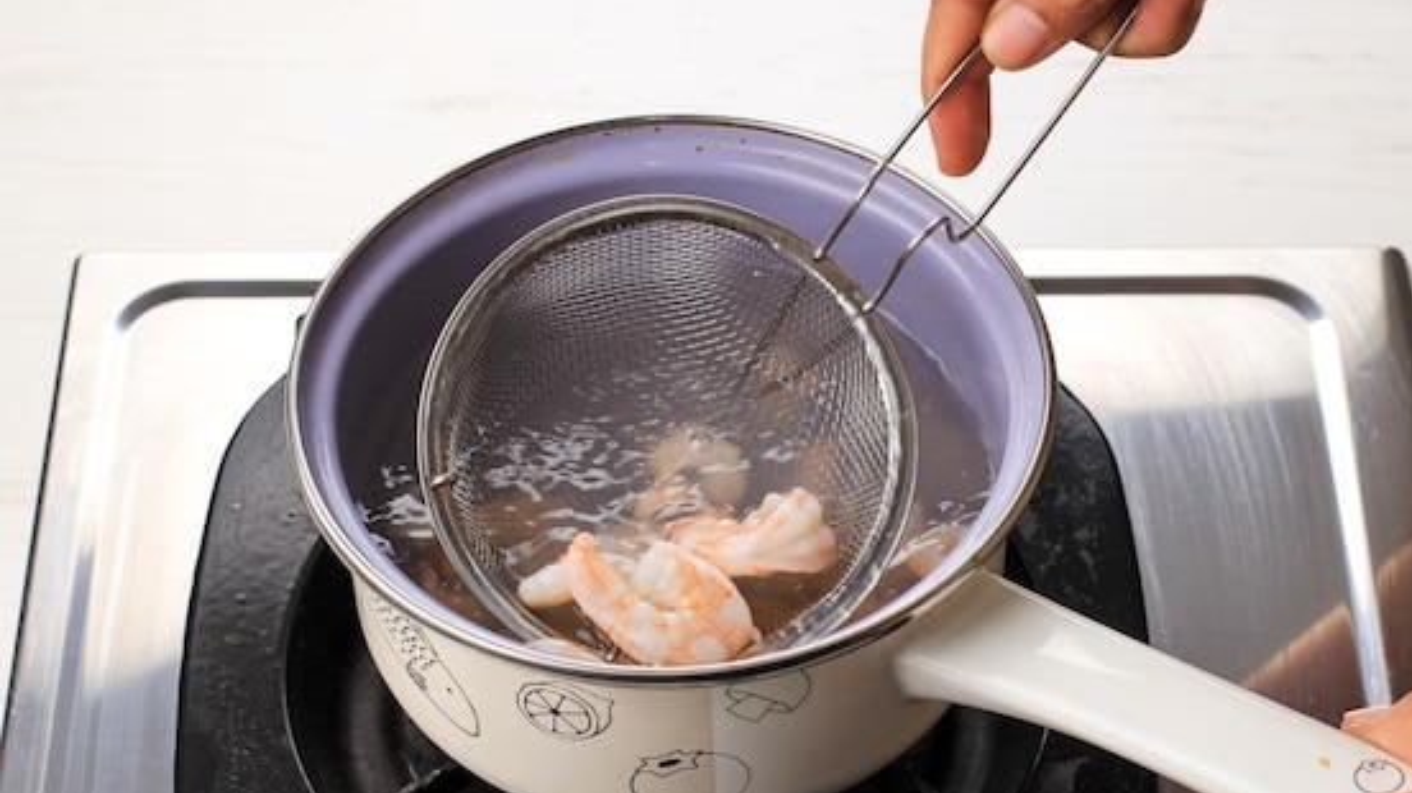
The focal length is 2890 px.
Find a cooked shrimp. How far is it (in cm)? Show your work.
Location: (661, 604)
Endpoints: (564, 569), (758, 638)
Apparent span = sqrt((758 - 564)^2 + (638 - 569)^2) = 206 px
Actual span: about 4.5 cm
Depth = focal length * actual span / apparent span = 2890 * 4.5 / 206 = 63.1 cm
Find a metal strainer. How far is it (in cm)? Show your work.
Location: (661, 377)
Endpoints: (420, 464), (1131, 19)
Apparent span = sqrt((1131 - 420)^2 + (464 - 19)^2) = 839 px
Actual span: about 19.5 cm
Depth = focal length * actual span / apparent span = 2890 * 19.5 / 839 = 67.2 cm
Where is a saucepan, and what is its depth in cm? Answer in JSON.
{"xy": [804, 684], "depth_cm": 58.7}
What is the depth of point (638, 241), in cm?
67.6
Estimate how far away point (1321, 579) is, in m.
0.712
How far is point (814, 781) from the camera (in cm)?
61.6
